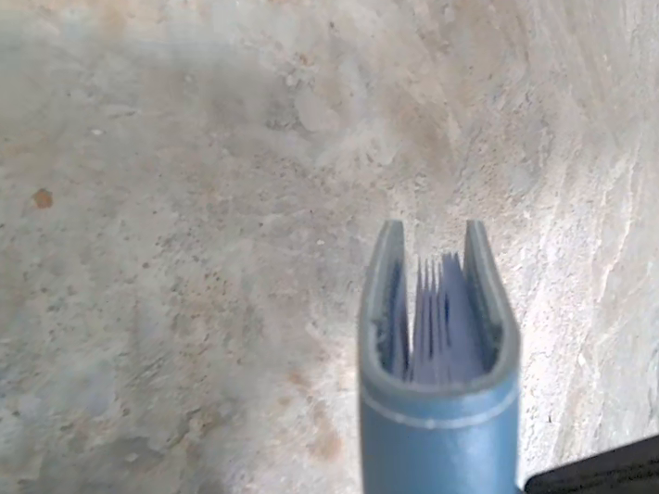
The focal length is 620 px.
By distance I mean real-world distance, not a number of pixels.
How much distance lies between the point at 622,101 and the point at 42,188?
326 millimetres

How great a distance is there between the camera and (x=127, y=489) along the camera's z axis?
145 mm

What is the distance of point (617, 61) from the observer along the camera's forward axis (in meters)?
0.360

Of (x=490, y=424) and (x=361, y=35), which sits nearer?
(x=490, y=424)

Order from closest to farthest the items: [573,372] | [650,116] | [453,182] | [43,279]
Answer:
[43,279] → [453,182] → [573,372] → [650,116]

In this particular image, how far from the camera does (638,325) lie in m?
0.348

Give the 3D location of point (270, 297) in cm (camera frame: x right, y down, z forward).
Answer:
(-1.5, 1.4, 17.6)

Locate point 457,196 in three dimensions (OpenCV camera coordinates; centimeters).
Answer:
(5.1, -1.7, 23.9)

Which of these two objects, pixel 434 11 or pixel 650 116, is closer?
pixel 434 11

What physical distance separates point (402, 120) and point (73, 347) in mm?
128

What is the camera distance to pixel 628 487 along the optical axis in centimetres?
9.2

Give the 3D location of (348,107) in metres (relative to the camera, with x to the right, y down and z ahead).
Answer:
(0.007, -0.040, 0.204)

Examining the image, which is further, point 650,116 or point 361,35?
point 650,116

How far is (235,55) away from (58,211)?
0.204 feet

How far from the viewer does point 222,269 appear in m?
0.167

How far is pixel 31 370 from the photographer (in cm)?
13.6

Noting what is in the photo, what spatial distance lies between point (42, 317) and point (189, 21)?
0.078 m

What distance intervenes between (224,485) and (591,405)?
8.48 inches

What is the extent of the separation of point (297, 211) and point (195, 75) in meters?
0.042

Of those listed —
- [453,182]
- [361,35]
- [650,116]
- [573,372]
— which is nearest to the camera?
[361,35]

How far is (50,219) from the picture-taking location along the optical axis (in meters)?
0.143

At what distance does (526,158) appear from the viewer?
277 millimetres

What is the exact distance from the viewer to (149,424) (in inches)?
5.91
